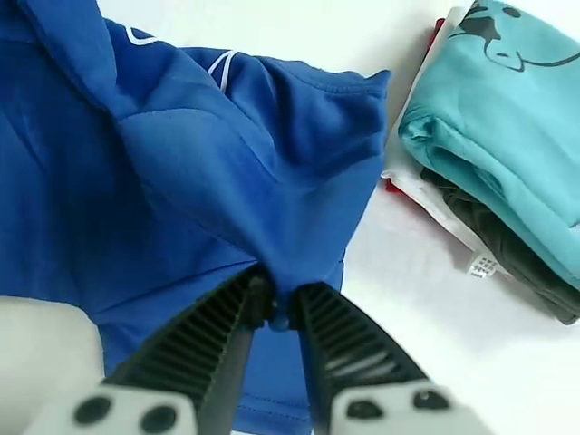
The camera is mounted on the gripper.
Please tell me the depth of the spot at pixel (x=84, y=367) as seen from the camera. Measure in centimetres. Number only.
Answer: 20.2
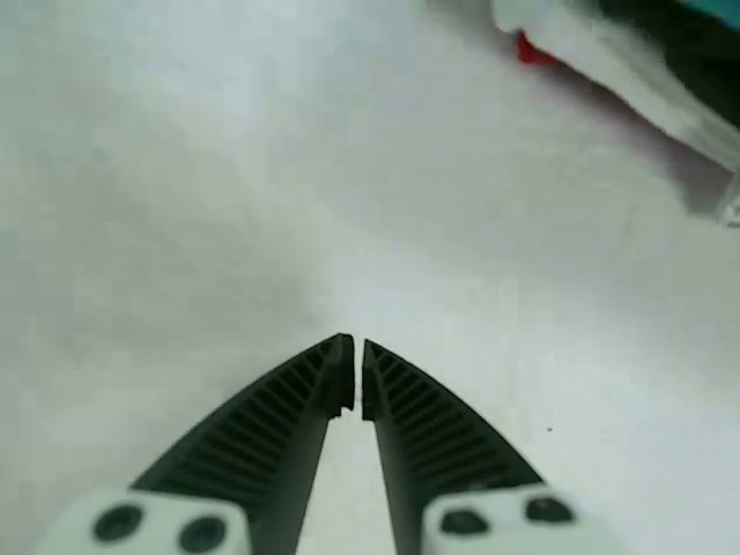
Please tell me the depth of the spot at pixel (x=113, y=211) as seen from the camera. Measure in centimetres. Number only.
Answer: 14.2
